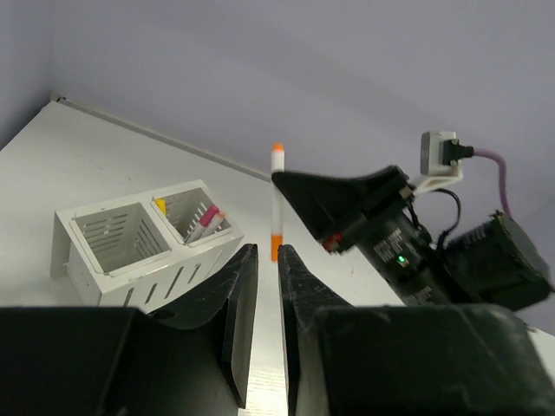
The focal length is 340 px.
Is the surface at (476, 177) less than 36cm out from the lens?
no
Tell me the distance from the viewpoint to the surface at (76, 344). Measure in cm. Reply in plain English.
The camera sees the surface at (76, 344) at a depth of 3.1cm.
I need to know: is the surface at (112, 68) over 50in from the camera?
no
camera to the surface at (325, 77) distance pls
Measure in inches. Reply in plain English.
The surface at (325, 77) is at a depth of 26.1in.
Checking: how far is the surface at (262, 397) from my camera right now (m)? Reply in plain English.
The depth of the surface at (262, 397) is 0.443m.
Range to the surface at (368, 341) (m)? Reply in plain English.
Relative to the camera, the surface at (368, 341) sits at a depth of 0.031m.
